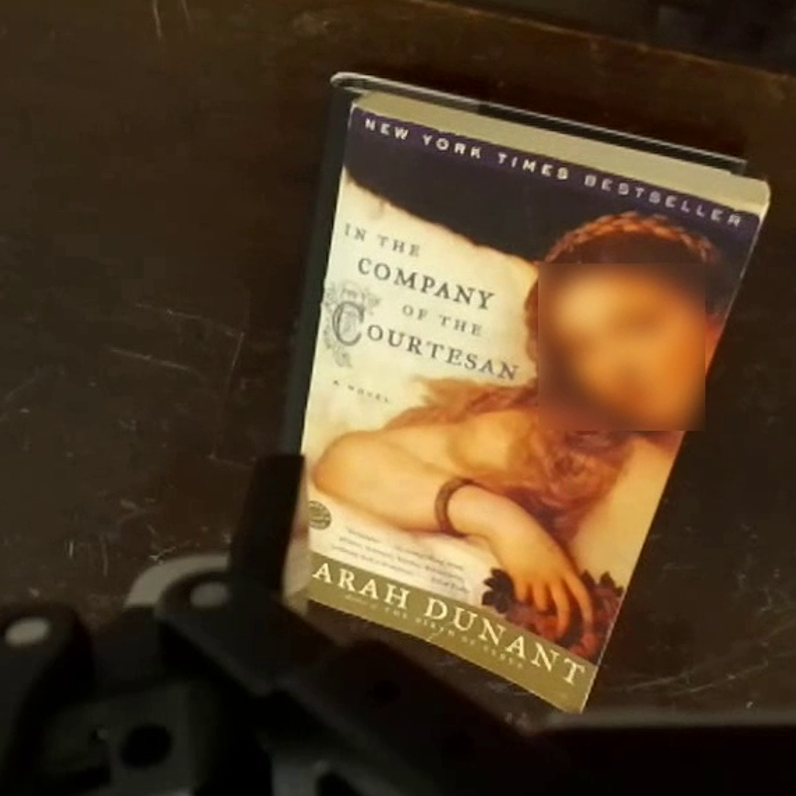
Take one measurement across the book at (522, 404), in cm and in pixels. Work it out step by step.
Physical size ≈ 14.1 cm
Edge pixels: (299, 355), (681, 440)
Size in pixels = √((681 - 299)² + (440 - 355)²) = 391 px
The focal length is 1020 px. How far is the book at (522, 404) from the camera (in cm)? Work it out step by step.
Distance = focal length × physical size / size in pixels = 1020 × 14.1 / 391 = 36.8 cm
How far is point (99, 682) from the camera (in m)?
0.110
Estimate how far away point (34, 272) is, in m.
0.442
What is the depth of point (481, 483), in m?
0.389
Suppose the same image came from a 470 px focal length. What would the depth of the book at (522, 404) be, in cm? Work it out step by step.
Distance = focal length × physical size / size in pixels = 470 × 14.1 / 391 = 16.9 cm
